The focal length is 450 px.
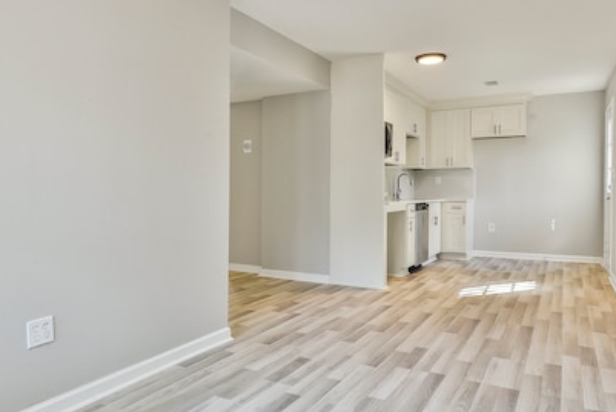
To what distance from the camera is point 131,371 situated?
2426 mm

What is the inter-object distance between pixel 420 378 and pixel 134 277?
5.44ft

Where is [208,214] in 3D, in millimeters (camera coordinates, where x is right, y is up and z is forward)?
(-650, -53, 2940)

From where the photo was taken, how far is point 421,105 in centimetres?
692

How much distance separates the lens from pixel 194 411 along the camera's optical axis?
213 cm

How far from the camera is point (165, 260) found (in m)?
2.63

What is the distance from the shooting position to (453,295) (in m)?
4.48

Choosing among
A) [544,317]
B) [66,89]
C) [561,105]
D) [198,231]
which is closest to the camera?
[66,89]

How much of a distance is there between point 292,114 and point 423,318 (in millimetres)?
2723

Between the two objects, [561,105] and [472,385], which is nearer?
[472,385]

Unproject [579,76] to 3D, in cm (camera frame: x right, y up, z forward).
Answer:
(336, 160, 553)

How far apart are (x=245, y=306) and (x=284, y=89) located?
2.38m

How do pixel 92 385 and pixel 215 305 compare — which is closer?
pixel 92 385

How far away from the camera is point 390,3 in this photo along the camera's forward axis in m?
3.37

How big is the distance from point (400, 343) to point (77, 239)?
2110 millimetres

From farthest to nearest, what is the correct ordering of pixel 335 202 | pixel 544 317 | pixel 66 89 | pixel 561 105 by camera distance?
pixel 561 105 → pixel 335 202 → pixel 544 317 → pixel 66 89

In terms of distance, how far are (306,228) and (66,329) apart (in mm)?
3231

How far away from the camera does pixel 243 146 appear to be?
571cm

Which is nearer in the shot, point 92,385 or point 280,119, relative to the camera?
point 92,385

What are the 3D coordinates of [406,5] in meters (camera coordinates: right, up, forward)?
(0.75, 1.53, 3.40)

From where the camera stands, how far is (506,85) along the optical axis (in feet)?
19.8

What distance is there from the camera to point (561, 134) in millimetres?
6582

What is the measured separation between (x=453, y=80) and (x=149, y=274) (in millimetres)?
4700
